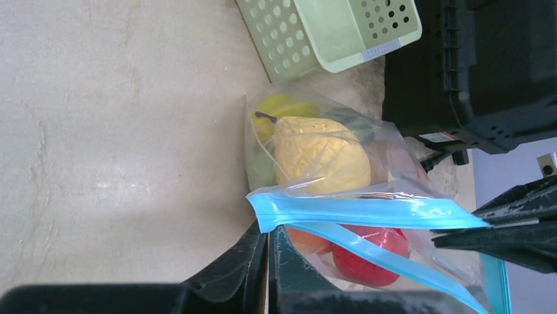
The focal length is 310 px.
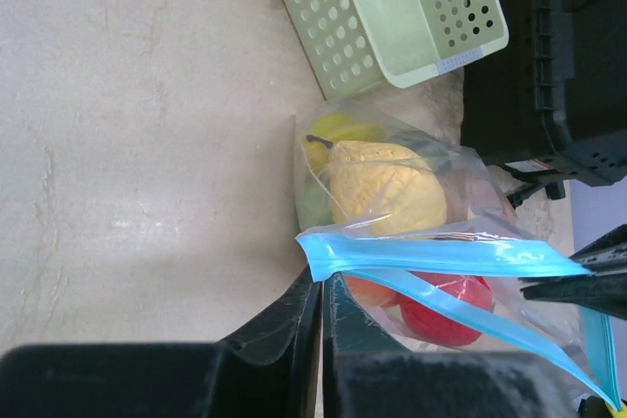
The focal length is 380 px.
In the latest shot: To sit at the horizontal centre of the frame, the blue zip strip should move left.
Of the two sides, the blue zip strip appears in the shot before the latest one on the right.
